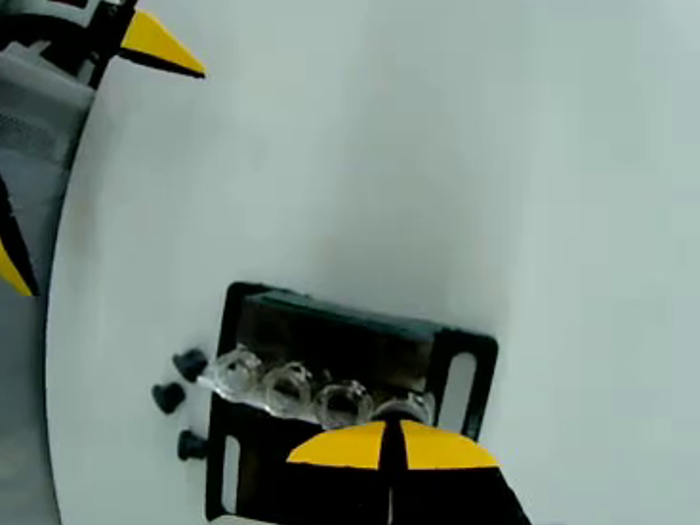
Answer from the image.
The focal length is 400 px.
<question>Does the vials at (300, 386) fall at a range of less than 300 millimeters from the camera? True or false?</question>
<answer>true</answer>
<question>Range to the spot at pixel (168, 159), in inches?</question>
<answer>Somewhere near 9.2 inches.</answer>
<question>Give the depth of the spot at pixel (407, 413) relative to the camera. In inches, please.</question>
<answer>Depth: 5.1 inches.</answer>
